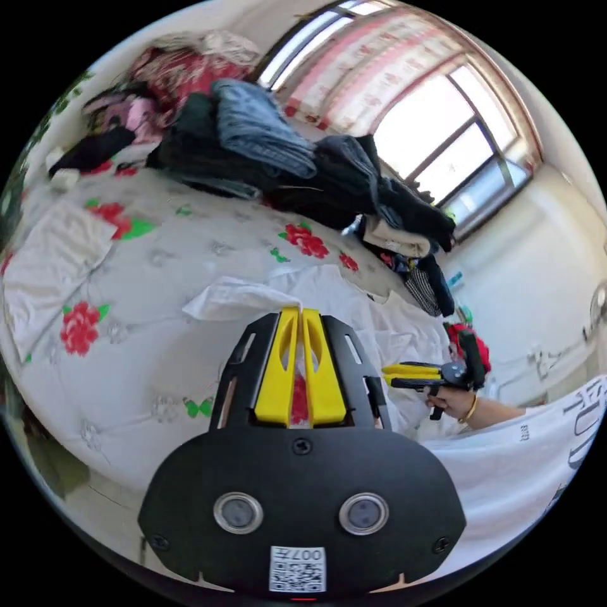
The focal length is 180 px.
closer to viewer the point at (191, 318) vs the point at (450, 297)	The point at (191, 318)
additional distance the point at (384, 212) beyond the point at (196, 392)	43.1 cm
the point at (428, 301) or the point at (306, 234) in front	The point at (306, 234)
